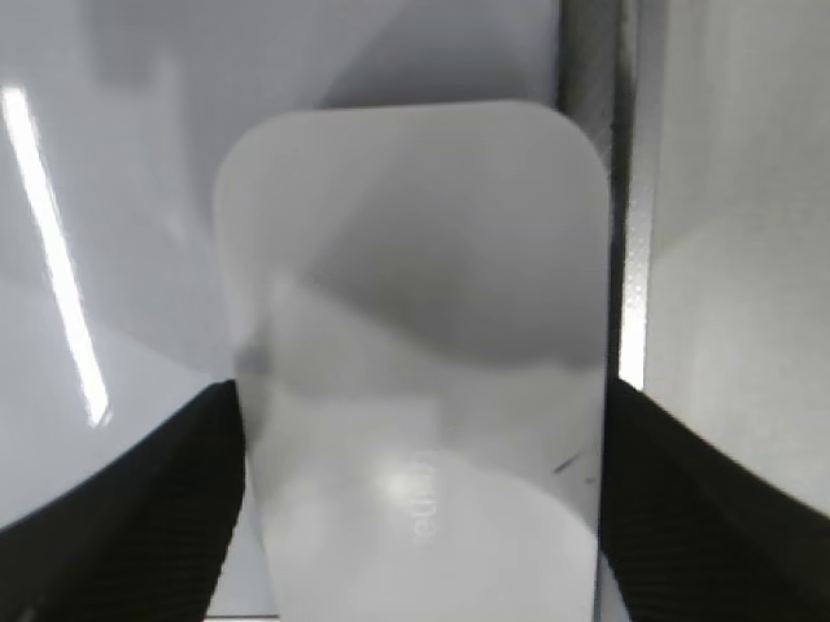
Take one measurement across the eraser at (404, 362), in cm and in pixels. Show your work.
True size ≈ 6.2 cm
Edges: (237, 362), (603, 362)
Size in the image = 603 - 237 = 366 px
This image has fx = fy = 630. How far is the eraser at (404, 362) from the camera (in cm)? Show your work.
Distance from the camera = focal length * true size / size in the image = 630 * 6.2 / 366 = 10.7 cm
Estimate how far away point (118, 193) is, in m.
0.132
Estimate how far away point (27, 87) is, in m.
0.125
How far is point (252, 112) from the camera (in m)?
0.125
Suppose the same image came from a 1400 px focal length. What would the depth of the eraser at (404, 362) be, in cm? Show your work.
Distance from the camera = focal length * true size / size in the image = 1400 * 6.2 / 366 = 23.7 cm
